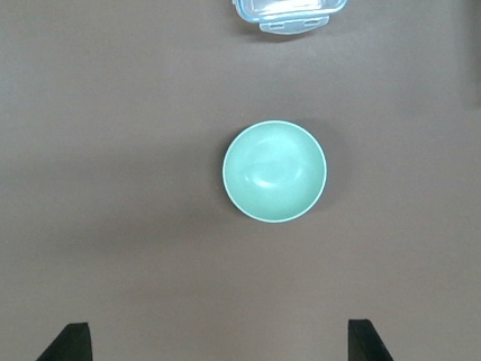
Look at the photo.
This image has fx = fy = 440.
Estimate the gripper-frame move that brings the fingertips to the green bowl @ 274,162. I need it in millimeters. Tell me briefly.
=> 51 millimetres right, 19 millimetres up and 446 millimetres forward, relative to the hand.
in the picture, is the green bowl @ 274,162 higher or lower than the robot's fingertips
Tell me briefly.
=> In the picture, the green bowl @ 274,162 appears higher than the robot's fingertips.
